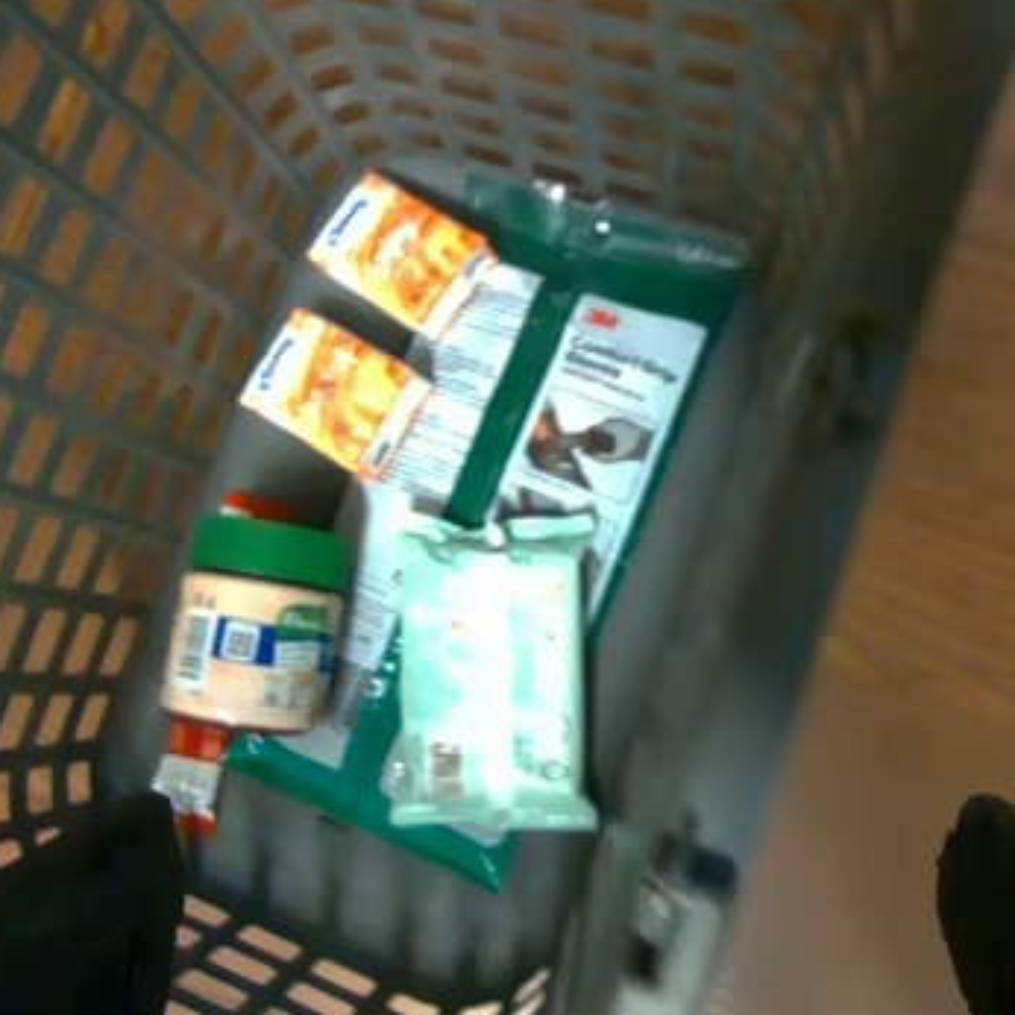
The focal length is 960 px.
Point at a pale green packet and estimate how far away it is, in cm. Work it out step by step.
Position in the image: (491, 752)
Opposite edges: (491, 526), (491, 825)
Size in pixels = 825 - 526 = 299 px
Physical size ~ 12.3 cm
Depth = focal length * physical size / size in pixels = 960 * 12.3 / 299 = 39.5 cm
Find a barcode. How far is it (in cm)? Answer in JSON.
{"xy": [198, 640], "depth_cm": 37.7}
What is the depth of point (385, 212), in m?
0.438
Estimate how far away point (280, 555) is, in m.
0.384
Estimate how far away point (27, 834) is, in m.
0.390
